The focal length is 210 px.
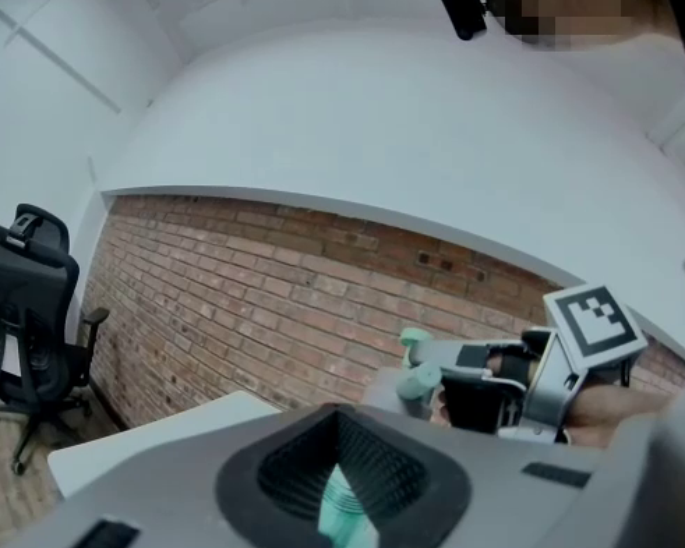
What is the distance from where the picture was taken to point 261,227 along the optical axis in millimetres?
800

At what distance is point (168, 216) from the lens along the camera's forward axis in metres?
0.957

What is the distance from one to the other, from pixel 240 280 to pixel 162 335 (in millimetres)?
511

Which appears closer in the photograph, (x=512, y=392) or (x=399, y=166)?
(x=512, y=392)

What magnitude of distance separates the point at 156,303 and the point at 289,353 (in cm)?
76.3

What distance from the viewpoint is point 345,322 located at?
647 millimetres

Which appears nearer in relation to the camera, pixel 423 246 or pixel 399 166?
pixel 399 166

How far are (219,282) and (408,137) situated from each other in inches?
33.89

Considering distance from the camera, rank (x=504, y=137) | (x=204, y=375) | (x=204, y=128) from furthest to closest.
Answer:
(x=204, y=128)
(x=204, y=375)
(x=504, y=137)

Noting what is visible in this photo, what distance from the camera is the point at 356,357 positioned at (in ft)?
2.008

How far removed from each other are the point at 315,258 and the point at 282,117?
608mm

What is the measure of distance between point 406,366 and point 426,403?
0.049m

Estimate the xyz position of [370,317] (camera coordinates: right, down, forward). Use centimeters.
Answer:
(8.7, 13.4, 64.0)

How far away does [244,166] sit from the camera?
0.715 m

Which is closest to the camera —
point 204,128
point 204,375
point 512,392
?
point 512,392

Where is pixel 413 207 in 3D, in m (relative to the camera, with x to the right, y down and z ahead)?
(0.193, -0.185, 0.557)

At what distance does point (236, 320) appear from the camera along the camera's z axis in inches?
28.18

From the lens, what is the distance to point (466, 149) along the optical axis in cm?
58.3

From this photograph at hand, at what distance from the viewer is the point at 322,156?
0.656 meters

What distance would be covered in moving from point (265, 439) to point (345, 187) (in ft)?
2.079

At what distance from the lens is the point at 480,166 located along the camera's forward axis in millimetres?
560

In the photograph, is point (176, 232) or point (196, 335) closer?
point (196, 335)

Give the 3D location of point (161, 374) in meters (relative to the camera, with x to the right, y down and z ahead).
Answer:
(-0.845, 0.441, 0.719)
